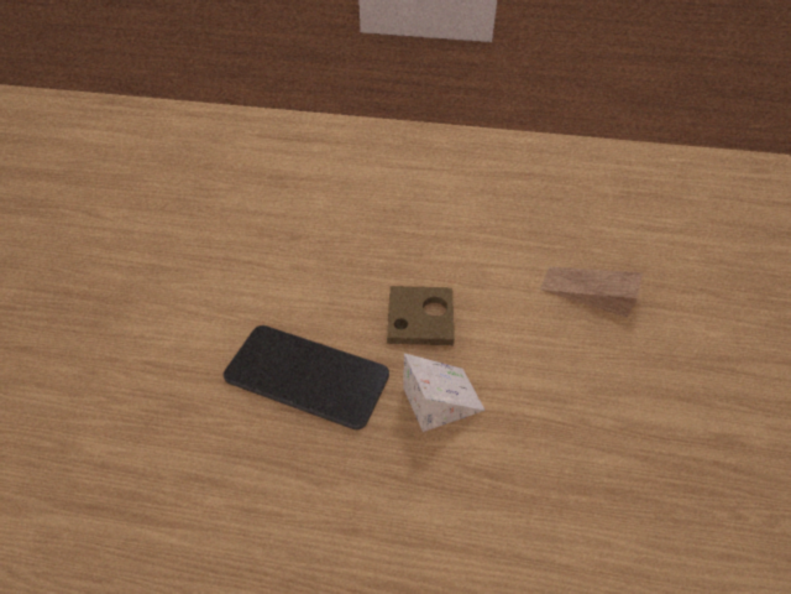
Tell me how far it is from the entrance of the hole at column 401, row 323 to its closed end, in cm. 0.9
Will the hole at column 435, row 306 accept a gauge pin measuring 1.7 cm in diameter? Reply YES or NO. YES
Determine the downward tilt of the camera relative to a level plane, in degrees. 49
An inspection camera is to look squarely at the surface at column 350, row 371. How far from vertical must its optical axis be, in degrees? 0
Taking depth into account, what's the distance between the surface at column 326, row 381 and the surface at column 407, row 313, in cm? 11.7
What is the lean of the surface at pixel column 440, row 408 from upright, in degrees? 0
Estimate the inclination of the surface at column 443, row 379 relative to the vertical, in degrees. 47
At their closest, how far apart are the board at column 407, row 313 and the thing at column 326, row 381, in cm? 3.0
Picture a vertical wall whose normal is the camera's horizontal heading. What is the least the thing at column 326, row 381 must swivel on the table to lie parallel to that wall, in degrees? 22
